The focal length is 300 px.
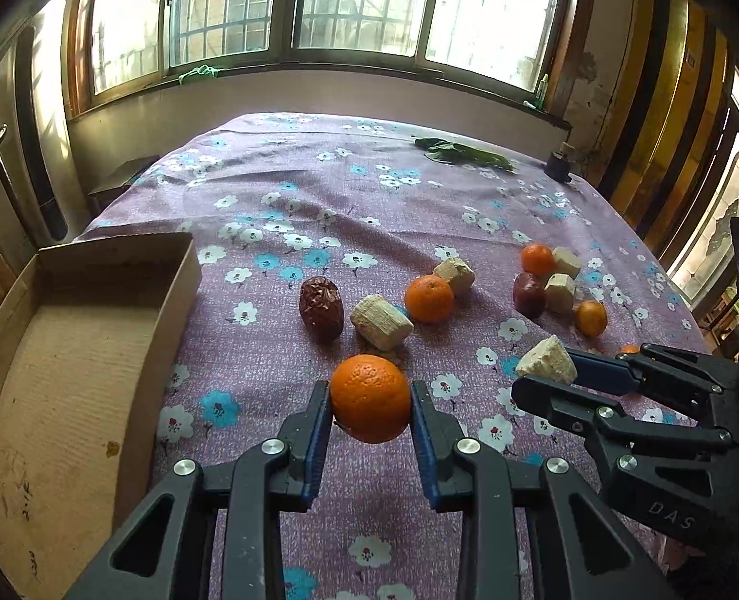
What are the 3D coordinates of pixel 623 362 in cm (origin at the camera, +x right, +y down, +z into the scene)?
(13.0, 3.0, 10.9)

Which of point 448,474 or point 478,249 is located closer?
point 448,474

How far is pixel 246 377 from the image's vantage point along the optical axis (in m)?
0.161

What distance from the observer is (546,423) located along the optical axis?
0.161m

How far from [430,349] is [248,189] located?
0.266m

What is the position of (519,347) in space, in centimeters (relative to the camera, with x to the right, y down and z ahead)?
(11.0, 3.4, 19.7)

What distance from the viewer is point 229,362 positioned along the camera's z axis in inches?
6.61

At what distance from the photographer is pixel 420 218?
305 mm

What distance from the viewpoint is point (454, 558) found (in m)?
0.103

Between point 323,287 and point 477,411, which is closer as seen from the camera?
point 477,411

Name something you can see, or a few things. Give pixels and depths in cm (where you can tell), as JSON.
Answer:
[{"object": "red date", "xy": [322, 303], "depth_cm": 18.1}, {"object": "open cardboard box", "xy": [80, 324]}]

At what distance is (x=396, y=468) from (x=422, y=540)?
4.3cm

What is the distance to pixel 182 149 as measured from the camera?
1.260 feet

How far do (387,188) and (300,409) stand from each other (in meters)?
0.277

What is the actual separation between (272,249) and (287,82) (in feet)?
3.835

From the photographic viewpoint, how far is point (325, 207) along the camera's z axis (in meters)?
0.274

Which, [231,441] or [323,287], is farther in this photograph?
[323,287]

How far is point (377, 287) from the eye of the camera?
0.228 metres
